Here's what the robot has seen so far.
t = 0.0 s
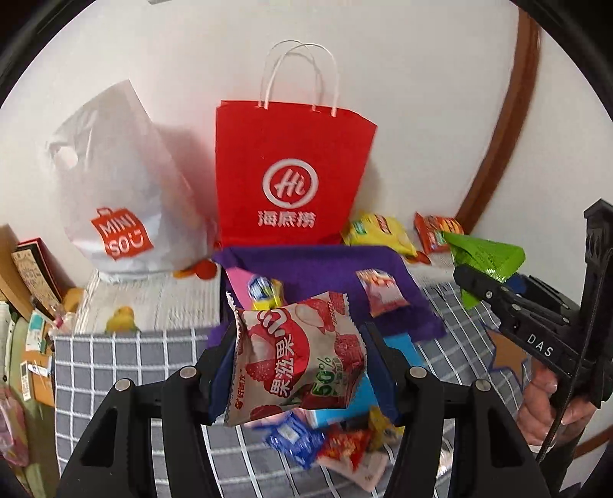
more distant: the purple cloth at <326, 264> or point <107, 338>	The purple cloth at <326, 264>.
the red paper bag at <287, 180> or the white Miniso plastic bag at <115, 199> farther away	The red paper bag.
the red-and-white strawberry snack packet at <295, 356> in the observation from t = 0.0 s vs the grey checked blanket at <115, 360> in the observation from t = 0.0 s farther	The grey checked blanket.
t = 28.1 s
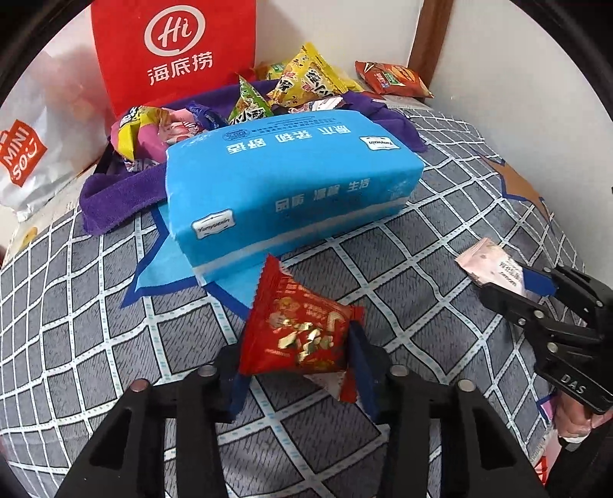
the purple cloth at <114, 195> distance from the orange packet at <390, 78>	541 mm.
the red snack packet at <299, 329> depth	94 mm.
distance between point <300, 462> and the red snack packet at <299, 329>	68 mm.
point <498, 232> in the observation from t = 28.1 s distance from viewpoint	178 mm.
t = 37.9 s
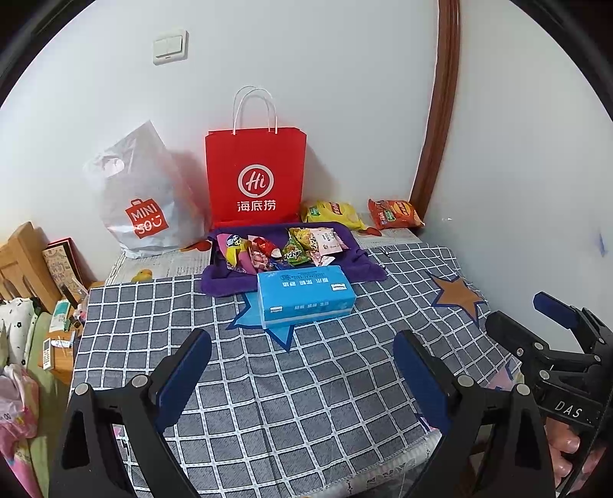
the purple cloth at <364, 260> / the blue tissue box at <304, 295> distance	193 mm.
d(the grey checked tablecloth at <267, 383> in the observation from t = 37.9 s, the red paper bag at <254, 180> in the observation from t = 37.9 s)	430 mm.
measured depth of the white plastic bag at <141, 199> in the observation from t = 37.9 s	413 mm.
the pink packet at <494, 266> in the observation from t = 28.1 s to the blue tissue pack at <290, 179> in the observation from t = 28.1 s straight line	149 mm.
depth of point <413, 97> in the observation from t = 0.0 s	346 mm.
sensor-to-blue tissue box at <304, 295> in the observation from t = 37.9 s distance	371 mm.
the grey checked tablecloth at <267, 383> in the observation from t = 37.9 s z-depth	298 mm.
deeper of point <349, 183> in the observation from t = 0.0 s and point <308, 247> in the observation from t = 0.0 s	Point <308, 247> in the observation from t = 0.0 s.
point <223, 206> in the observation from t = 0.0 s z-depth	347 mm.
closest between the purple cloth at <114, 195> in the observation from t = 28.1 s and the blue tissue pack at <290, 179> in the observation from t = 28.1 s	The blue tissue pack.
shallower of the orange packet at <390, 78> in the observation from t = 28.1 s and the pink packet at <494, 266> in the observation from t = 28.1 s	The pink packet.
